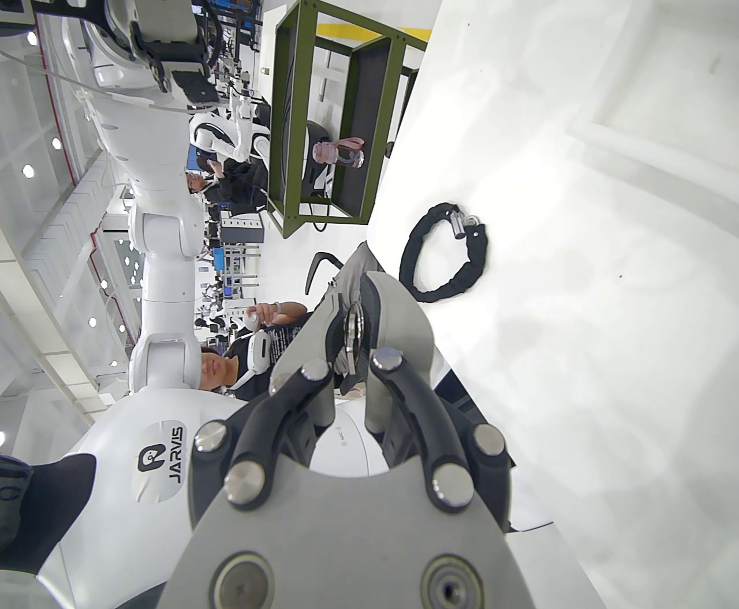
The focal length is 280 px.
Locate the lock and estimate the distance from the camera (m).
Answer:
(443, 260), 0.546 m

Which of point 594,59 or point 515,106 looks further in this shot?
point 515,106

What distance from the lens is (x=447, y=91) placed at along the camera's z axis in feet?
1.628

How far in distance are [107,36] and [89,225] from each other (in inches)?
235.60

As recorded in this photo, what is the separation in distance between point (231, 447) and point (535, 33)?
1.851 feet

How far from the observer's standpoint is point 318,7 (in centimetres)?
74.2

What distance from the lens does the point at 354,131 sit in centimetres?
125.4

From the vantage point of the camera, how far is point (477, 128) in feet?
1.467

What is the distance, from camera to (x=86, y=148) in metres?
4.393

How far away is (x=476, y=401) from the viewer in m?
0.490

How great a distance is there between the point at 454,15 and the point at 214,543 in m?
0.729

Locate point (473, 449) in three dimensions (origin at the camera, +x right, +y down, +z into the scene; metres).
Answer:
(0.030, 0.041, 0.072)

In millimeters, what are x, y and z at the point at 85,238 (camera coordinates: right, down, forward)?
(-4480, -977, 4198)

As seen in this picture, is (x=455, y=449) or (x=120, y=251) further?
(x=120, y=251)

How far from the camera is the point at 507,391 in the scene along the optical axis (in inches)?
17.04

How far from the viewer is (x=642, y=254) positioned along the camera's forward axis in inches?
10.73

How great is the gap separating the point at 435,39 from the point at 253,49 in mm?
5618

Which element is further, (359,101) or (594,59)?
(359,101)
